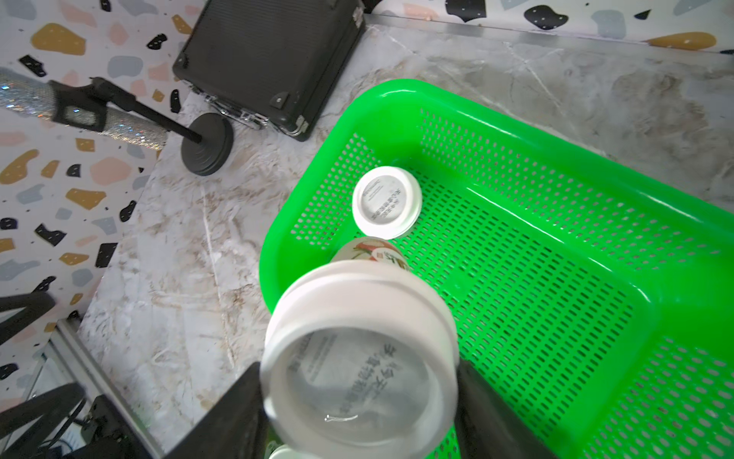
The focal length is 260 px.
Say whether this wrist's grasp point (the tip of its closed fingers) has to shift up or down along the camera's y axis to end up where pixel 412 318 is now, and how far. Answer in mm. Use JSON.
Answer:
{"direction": "up", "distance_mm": 27}

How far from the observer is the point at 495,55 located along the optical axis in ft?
1.10

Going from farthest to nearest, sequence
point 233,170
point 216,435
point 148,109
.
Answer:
point 233,170, point 148,109, point 216,435

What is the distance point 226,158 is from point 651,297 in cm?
58.5

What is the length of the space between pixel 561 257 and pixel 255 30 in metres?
0.52

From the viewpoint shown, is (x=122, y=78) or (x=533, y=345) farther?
(x=122, y=78)

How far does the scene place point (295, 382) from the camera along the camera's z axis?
8.3cm

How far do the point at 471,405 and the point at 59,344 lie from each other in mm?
801

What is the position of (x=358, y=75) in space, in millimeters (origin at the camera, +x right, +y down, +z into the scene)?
(-4, -221, 400)

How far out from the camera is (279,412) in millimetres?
80

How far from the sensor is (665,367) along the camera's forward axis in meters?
0.21

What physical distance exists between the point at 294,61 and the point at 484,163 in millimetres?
295

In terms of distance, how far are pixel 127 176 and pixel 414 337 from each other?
726 millimetres

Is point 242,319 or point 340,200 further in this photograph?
point 242,319

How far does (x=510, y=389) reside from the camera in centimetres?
26.0

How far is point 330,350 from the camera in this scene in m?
0.08

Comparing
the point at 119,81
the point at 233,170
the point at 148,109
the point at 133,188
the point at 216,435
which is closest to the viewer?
the point at 216,435

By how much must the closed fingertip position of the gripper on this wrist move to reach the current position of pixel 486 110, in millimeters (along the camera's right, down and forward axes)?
(109, -146, 130)

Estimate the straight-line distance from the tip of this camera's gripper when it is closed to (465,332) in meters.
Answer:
0.23

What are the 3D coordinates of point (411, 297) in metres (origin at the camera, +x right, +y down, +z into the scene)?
(0.015, 0.019, 0.076)

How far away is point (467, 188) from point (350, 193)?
140 mm

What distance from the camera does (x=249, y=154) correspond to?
449 millimetres

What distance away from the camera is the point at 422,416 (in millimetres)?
81

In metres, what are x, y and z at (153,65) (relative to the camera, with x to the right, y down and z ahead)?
(-0.427, -0.311, 0.526)

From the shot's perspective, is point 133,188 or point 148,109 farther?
point 133,188

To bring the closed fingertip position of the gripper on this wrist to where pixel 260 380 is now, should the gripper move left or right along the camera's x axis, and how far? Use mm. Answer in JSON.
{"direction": "left", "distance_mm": 33}

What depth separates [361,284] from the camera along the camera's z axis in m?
0.08
